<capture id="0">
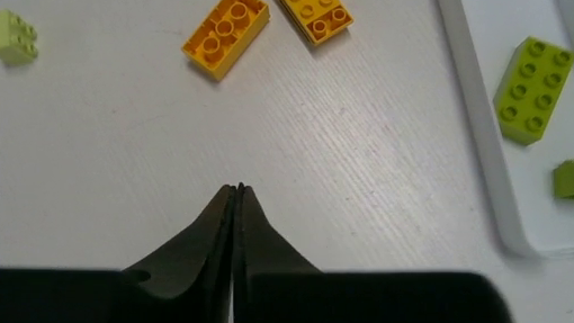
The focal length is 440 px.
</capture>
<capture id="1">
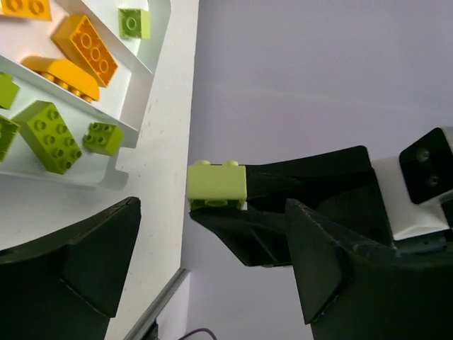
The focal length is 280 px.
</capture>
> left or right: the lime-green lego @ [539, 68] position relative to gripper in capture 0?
right
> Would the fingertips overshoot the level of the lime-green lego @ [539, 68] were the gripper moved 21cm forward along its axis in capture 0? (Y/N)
Y
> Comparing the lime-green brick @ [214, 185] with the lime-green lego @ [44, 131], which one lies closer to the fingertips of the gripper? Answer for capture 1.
the lime-green brick
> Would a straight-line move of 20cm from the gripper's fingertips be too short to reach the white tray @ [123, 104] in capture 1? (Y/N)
Y
